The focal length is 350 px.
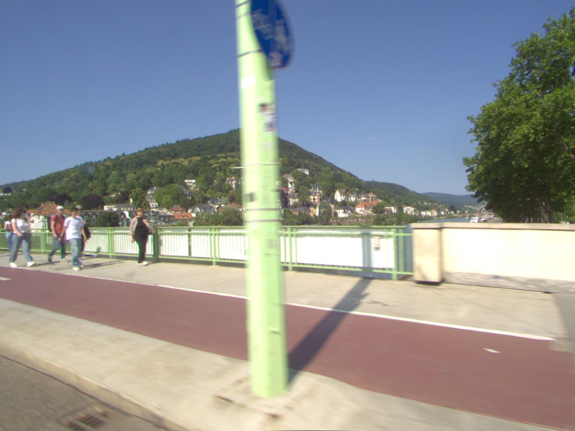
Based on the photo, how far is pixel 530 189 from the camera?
34.8 m

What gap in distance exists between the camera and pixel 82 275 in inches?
344

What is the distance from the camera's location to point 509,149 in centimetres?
2843

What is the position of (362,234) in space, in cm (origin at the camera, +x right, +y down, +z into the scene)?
(158, 38, 736)

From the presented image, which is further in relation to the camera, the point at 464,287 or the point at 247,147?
the point at 464,287

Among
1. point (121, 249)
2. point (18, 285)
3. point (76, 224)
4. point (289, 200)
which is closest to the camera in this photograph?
point (289, 200)

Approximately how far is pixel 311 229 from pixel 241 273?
189cm

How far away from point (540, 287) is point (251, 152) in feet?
18.7

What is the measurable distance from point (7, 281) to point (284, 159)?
333 inches

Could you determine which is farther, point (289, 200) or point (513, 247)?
point (513, 247)

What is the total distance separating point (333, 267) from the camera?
775 centimetres

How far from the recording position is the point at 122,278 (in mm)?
8117

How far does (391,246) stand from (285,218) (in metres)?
4.86

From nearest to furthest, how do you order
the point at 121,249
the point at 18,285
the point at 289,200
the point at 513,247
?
the point at 289,200 < the point at 513,247 < the point at 18,285 < the point at 121,249

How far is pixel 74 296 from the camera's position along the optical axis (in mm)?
6468

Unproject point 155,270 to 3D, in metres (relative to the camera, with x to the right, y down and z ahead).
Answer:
(-3.32, 1.34, 9.09)

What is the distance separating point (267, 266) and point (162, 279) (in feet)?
18.7

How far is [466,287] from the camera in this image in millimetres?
6302

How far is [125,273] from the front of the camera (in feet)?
28.8

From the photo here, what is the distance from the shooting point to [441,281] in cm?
628

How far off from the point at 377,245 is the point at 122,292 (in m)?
4.94

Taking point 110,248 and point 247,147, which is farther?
point 110,248

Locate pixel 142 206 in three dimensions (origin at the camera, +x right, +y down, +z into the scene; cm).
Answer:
(-428, -26, 1073)
